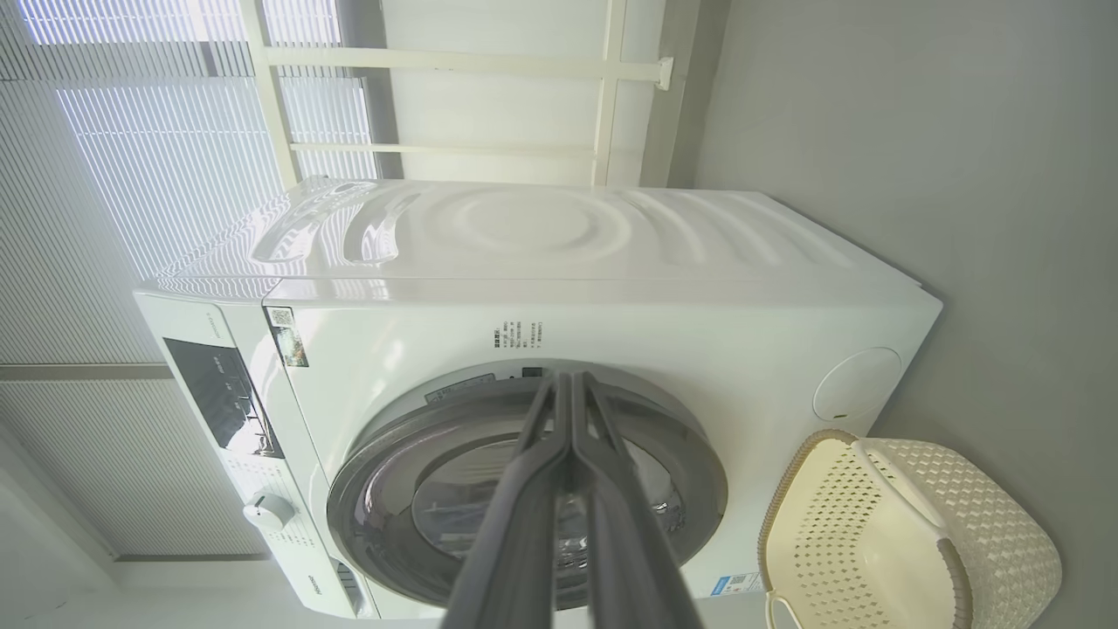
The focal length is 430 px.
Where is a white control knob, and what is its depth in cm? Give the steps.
Location: (267, 511)
Edge pixels: (253, 497), (284, 524)
Apparent size = sqrt((284 - 253)^2 + (524 - 497)^2) = 41 px
Actual size: about 5.7 cm
Depth = focal length * actual size / apparent size = 430 * 5.7 / 41 = 59.8 cm
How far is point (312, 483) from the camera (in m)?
0.56
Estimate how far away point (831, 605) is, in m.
0.57
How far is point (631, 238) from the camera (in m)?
0.57
